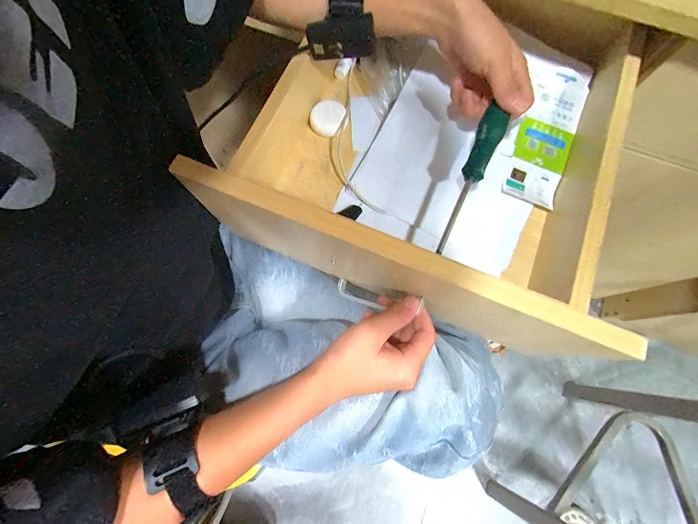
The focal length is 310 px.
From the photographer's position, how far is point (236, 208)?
0.932 ft

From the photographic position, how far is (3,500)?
0.534 feet

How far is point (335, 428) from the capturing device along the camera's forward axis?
309mm

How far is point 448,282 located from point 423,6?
0.281 metres

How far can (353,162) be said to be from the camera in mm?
404

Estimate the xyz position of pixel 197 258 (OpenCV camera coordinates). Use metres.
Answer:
(-0.176, -0.004, 0.364)

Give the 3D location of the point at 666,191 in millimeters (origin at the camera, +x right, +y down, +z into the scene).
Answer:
(508, -113, 498)

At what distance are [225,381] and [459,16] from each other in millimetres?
436

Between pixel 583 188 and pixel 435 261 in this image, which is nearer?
pixel 435 261

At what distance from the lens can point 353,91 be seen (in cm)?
43.1

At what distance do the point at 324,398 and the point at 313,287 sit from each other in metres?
0.174

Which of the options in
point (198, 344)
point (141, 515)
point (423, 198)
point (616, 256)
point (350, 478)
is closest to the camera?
point (141, 515)

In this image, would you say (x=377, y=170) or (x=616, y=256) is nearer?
(x=377, y=170)

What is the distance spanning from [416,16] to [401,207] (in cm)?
19.9

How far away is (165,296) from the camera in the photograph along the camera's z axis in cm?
33.8

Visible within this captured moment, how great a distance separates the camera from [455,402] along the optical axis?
0.284 metres

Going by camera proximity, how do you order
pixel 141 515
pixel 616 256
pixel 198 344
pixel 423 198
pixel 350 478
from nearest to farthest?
pixel 141 515, pixel 198 344, pixel 423 198, pixel 616 256, pixel 350 478

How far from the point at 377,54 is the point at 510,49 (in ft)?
0.595

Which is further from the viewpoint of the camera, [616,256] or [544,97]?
[616,256]

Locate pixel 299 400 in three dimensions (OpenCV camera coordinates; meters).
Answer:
(-0.043, 0.119, 0.268)

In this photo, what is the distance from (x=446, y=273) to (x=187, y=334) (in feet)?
0.921

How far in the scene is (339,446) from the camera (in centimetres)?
31.6

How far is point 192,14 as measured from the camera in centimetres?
27.0
